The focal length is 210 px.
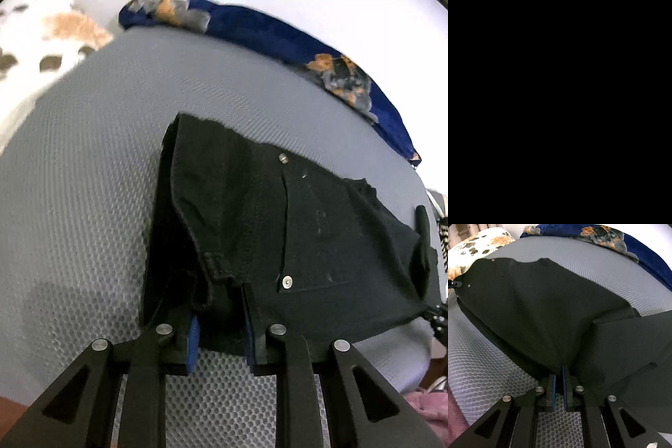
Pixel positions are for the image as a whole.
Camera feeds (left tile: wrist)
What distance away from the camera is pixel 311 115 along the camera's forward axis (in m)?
0.334

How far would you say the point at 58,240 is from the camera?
130mm

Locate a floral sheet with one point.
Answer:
[11,68]

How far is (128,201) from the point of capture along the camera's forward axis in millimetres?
164

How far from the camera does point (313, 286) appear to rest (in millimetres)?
159

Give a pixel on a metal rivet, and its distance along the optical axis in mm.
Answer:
(287,282), 151 mm

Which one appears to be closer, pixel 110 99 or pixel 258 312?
pixel 258 312

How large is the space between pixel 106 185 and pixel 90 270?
0.238 ft

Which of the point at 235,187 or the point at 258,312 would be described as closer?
the point at 258,312

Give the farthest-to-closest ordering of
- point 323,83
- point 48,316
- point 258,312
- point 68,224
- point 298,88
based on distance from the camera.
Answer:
point 323,83, point 298,88, point 68,224, point 48,316, point 258,312

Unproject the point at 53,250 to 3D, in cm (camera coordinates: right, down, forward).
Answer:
(-13.4, 1.9, 12.6)

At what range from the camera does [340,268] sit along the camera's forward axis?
17.6 cm

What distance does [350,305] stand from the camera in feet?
0.559

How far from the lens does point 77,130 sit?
165 millimetres

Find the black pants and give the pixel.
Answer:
(287, 224)

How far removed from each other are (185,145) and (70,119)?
153 millimetres

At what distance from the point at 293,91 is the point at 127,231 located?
396 millimetres

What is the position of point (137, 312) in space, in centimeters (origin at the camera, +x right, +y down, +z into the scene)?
(-6.4, 6.4, 13.8)

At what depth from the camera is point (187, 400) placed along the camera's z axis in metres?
0.125

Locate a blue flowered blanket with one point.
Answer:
(287, 38)

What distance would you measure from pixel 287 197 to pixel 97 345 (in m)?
0.166
